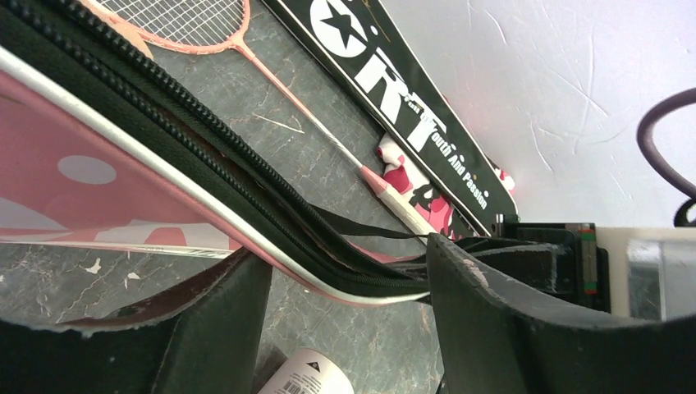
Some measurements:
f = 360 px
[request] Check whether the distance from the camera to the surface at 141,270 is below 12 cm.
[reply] No
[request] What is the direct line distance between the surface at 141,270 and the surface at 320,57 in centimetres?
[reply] 33.5
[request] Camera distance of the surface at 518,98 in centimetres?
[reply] 64.7
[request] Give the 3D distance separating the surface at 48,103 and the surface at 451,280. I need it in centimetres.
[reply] 10.6
